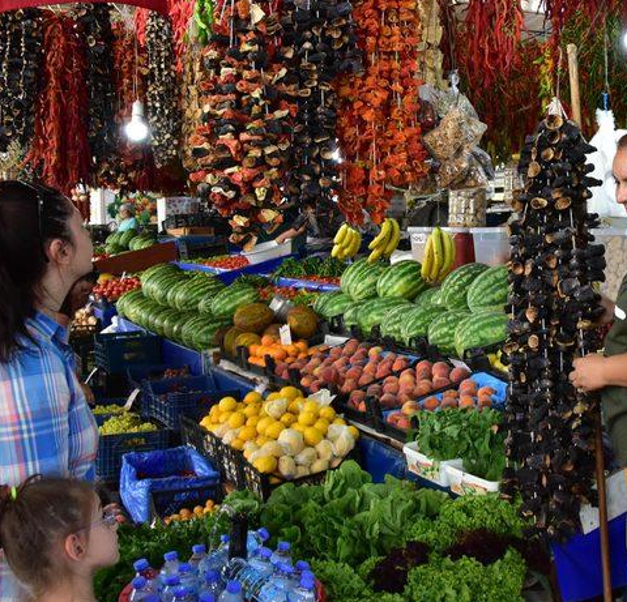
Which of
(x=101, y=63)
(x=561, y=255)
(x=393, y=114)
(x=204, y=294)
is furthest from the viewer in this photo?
(x=204, y=294)

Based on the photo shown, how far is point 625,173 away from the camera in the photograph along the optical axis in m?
2.11

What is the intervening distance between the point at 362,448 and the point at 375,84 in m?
1.69

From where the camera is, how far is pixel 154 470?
372cm

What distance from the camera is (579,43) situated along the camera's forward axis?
479 cm

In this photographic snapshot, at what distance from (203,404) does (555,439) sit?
2716 millimetres

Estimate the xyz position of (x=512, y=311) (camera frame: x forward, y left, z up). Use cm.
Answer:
(232, -64, -3)

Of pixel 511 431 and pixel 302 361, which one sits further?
pixel 302 361

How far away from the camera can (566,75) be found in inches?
194

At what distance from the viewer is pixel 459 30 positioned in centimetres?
344

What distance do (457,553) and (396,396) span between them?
1.33 meters

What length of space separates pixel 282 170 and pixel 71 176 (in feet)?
5.80

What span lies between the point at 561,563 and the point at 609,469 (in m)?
0.38

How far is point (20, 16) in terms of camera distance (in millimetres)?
3348

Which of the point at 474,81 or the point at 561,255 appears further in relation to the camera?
the point at 474,81

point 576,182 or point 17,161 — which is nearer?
point 576,182

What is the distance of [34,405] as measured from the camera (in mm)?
1551

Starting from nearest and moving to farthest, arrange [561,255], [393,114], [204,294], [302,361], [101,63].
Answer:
1. [561,255]
2. [393,114]
3. [101,63]
4. [302,361]
5. [204,294]

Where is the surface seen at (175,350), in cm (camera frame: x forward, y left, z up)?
(600, 113, -40)

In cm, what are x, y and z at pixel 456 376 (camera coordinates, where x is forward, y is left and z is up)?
(355, -70, -37)

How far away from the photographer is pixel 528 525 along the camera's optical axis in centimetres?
239

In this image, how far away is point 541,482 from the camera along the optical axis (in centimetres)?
228

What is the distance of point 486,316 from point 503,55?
128 cm
